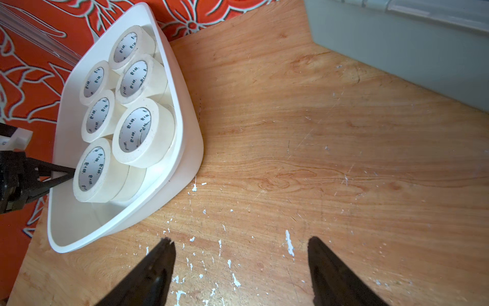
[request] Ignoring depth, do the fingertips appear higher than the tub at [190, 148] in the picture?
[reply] No.
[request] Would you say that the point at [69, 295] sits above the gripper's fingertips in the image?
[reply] No.
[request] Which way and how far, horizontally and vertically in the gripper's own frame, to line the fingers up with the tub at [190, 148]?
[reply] 0.072 m left; 0.021 m down.
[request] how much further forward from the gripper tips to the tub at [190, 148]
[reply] 0.158 m.
